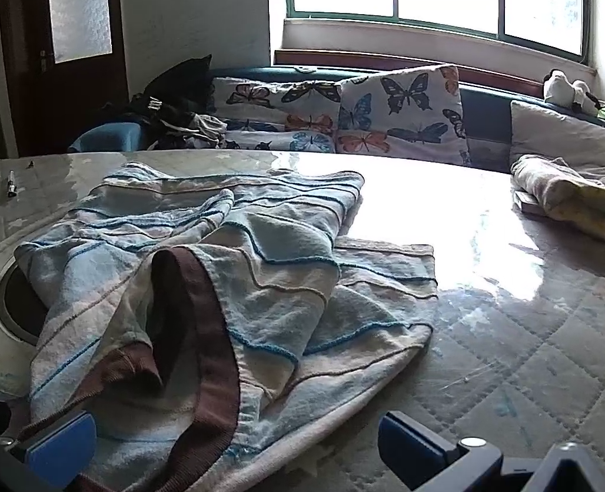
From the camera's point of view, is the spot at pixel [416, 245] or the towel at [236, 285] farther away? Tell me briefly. The spot at pixel [416, 245].
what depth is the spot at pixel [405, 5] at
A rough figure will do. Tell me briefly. It's about 2.48 m away.
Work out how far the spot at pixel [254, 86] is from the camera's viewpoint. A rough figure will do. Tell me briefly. Around 1.91 m.
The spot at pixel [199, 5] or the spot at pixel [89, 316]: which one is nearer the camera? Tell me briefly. The spot at pixel [89, 316], by the look of it.
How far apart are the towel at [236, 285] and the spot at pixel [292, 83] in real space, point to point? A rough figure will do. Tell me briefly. Straight line: 1.83 m.
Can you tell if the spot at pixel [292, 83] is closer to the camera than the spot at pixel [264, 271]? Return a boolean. false
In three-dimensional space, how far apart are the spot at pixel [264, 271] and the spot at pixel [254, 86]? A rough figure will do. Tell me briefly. That's roughly 1.82 m.
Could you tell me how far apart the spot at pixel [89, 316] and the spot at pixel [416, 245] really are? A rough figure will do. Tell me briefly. approx 0.25 m
